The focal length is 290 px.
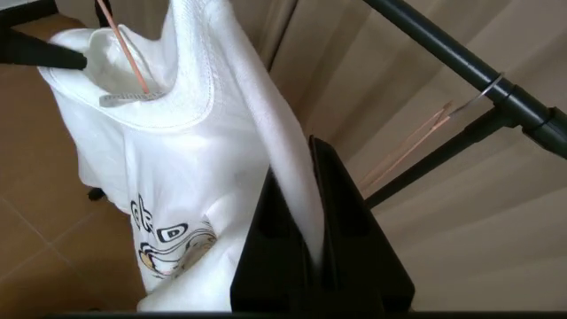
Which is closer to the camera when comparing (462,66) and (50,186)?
(462,66)

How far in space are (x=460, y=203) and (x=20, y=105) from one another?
1814 mm

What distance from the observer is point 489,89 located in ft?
0.94

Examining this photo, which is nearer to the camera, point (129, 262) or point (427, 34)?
point (427, 34)

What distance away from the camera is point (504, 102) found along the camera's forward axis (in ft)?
0.95

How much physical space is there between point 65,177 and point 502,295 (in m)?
1.81

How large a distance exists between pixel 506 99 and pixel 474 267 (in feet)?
3.42

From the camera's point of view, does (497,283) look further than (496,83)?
Yes

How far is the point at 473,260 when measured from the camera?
1046 millimetres

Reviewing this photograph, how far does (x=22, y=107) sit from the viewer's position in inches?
49.46

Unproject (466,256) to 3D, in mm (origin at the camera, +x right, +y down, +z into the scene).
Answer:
(690, 366, 1055)

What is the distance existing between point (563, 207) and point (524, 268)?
0.32m

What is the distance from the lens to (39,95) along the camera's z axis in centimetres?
130.9

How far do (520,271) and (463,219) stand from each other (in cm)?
27.6

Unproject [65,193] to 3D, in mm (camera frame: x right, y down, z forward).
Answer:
(-884, 144, 1154)

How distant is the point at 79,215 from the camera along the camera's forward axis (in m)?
1.13

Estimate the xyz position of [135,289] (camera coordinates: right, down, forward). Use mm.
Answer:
(-553, 498, 1076)

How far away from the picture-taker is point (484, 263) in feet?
3.38

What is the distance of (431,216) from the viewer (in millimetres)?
1017

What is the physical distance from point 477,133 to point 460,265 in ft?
3.31

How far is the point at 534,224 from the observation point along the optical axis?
0.82 m

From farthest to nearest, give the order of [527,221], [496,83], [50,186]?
[50,186], [527,221], [496,83]

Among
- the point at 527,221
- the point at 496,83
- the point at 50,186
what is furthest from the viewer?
the point at 50,186
